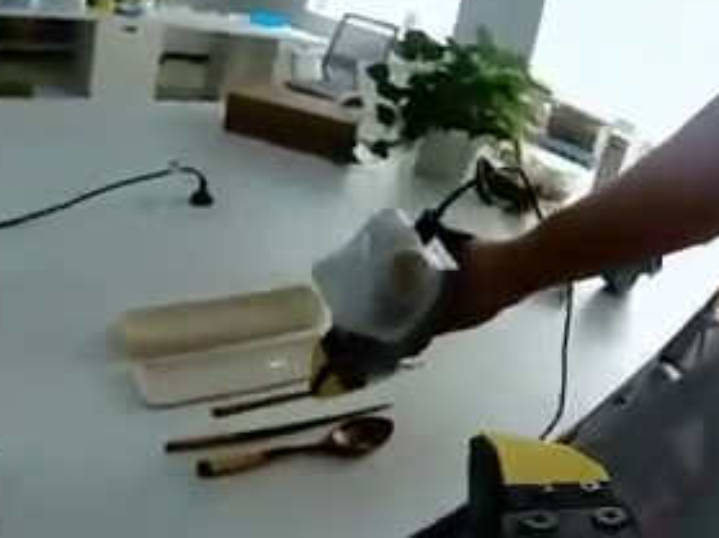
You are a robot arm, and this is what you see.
Between point <3, 70> and point <380, 243>, the more distant from the lens is point <3, 70>.
The z-distance from the camera to point <457, 449> is 52 cm.
Seen from the camera, point <699, 50> lies further off than point <390, 243> by about 174 cm.
The actual distance between point <380, 243> and point <699, 50> is close to 256 cm.
Comparing how far point <694, 238> and point <222, 397> are from the camera, the nearer is point <694, 238>.
